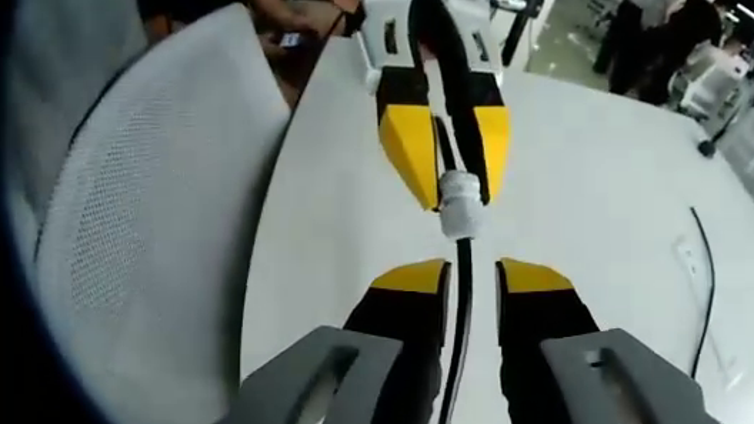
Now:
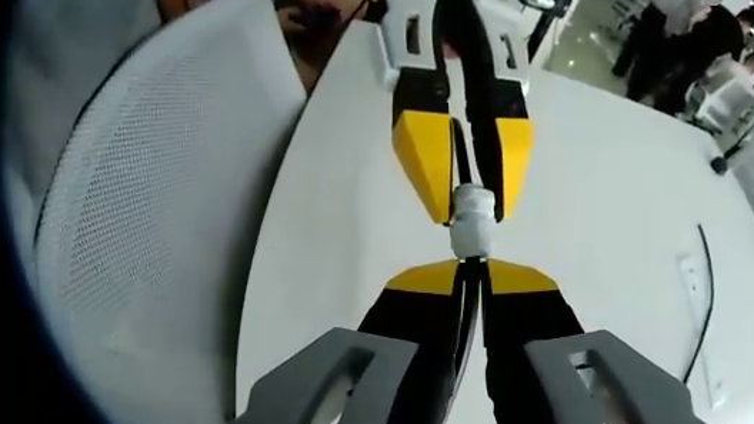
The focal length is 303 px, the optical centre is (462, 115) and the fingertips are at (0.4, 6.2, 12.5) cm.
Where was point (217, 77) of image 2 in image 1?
[204, 98]
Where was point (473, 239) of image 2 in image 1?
[462, 220]
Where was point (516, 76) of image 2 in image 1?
[489, 68]
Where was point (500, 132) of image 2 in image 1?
[478, 119]
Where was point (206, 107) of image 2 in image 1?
[195, 126]
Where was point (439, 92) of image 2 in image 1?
[418, 86]
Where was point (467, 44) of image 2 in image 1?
[442, 44]
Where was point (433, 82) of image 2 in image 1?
[412, 78]
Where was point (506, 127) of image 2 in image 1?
[483, 115]
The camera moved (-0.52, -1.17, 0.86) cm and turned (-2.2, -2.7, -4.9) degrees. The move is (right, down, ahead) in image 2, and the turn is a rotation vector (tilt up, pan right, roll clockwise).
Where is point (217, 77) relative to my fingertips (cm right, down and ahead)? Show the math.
In image 1: (204, 98)
Lens distortion: too large to triangulate
Estimated depth ~ 21.5 cm
Right of the camera ~ -23.0 cm
Down from the camera ~ -3.6 cm
From the fingertips = (right, down, depth) - fingertips = (-23.0, -3.6, 21.5) - (0.4, 6.2, 12.5) = (-23.4, -9.8, 9.0) cm
Between the fingers? no
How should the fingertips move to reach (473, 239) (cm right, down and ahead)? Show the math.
In image 1: (462, 220)
Lens distortion: too large to triangulate
Estimated depth ~ 11.6 cm
Right of the camera ~ 0.5 cm
Down from the camera ~ 5.0 cm
From the fingertips = (right, down, depth) - fingertips = (0.5, 5.0, 11.6) - (0.4, 6.2, 12.5) = (0.1, -1.2, -0.9) cm
Between the fingers? maybe
